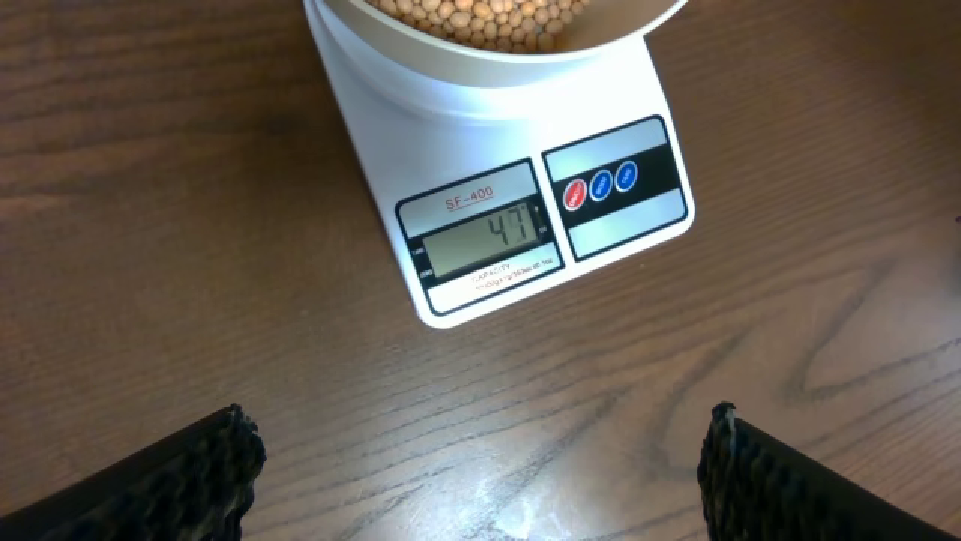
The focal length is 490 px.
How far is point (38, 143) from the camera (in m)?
0.208
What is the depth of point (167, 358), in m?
0.214
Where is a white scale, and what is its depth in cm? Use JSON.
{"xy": [529, 175], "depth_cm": 22.8}
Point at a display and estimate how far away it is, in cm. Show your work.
Position in the image: (496, 233)
Edge pixels: (430, 257), (530, 221)
Apparent size = √((530 - 430)² + (257 - 221)²) = 106 px
Physical size ≈ 5.0 cm
Depth = focal length · physical size / apparent size = 490 · 5.0 / 106 = 23.1 cm
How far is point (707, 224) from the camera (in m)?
0.269
